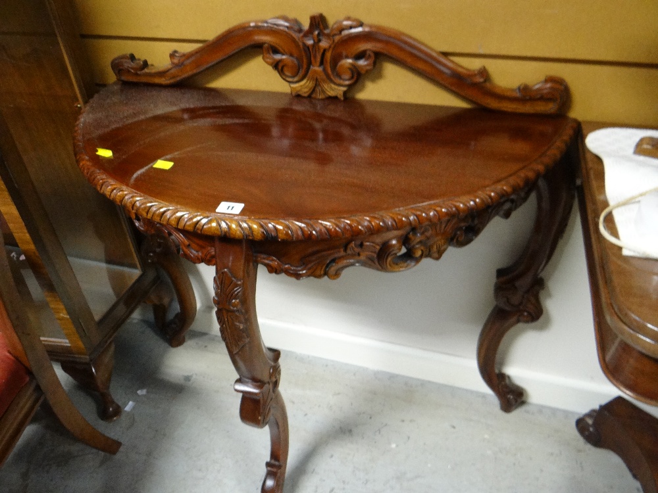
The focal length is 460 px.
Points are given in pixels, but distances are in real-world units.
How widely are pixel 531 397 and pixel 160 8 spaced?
1181mm

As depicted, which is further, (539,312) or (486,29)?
(539,312)

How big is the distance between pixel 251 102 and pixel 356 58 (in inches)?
7.7

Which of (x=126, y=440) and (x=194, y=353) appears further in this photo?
(x=194, y=353)

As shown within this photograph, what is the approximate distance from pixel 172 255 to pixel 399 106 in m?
0.66

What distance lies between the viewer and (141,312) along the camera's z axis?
4.51ft

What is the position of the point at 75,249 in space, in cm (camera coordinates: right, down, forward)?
(-55, 1, 100)

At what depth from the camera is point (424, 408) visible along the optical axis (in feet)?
3.75

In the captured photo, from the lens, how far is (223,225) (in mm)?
528

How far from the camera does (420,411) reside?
114 cm

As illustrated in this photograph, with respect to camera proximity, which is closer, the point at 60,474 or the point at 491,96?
the point at 491,96

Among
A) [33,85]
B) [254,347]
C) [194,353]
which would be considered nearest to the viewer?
[254,347]

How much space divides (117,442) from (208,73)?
83cm

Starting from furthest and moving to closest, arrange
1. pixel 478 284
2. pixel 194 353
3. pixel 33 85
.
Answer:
pixel 194 353, pixel 478 284, pixel 33 85

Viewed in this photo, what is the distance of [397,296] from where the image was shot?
109cm

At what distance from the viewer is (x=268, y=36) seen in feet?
2.56

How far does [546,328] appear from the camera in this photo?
40.8 inches

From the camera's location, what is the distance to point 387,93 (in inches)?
32.0

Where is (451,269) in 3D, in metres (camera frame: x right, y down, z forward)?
(0.27, 0.05, 1.01)

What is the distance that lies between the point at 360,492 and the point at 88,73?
103 centimetres

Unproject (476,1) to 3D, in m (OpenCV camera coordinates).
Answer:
(0.22, -0.37, 0.70)

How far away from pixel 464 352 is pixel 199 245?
0.79 metres

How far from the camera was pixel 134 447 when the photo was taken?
1.07 meters
